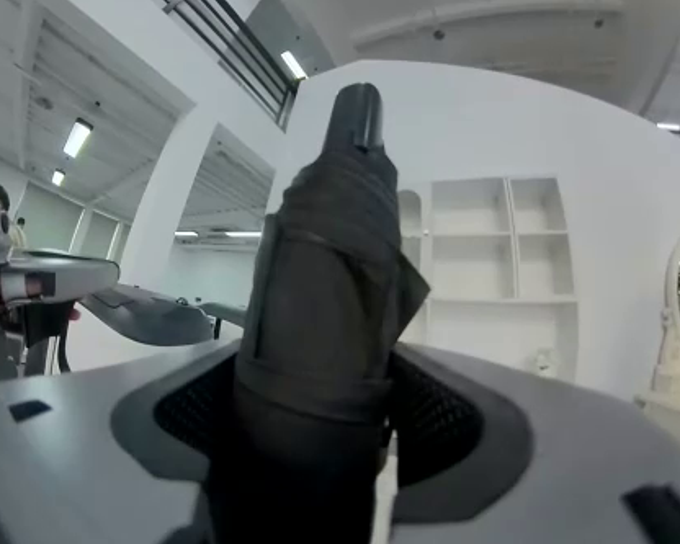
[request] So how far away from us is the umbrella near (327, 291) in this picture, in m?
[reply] 0.09 m
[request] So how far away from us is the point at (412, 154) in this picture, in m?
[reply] 1.64 m
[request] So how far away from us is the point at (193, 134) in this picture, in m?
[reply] 1.35 m
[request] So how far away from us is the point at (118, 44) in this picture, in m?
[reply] 0.76 m
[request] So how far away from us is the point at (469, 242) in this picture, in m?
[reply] 1.27 m
